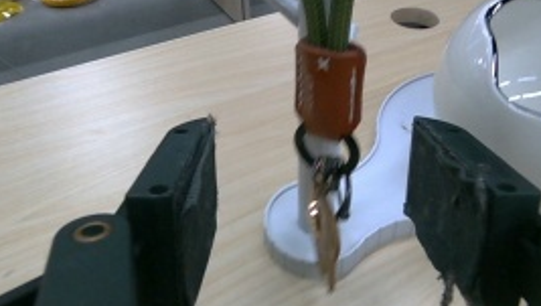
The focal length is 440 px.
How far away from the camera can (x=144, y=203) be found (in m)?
0.073

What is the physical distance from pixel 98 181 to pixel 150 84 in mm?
113

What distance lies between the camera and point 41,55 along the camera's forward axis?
1.690m

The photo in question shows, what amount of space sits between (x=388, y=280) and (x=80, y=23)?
196.6 centimetres

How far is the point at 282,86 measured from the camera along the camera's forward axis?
370mm

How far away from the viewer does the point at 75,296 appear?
0.057 metres

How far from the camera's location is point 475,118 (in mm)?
214

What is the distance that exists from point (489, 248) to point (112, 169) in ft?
0.889

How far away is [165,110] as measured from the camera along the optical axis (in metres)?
0.350

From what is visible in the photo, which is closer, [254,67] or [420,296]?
[420,296]

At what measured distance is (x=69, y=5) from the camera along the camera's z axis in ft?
6.514

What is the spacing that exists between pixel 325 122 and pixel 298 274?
113 mm

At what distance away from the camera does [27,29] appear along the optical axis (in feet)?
6.077

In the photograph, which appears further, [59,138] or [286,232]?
[59,138]

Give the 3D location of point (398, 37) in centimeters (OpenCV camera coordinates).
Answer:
(12.6, -11.4, 42.4)

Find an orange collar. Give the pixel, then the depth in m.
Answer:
(331,88), 0.151 m

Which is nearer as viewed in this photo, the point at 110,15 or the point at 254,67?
the point at 254,67

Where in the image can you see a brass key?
[321, 227]

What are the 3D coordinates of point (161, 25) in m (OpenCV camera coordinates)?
(-0.469, -0.549, 1.860)
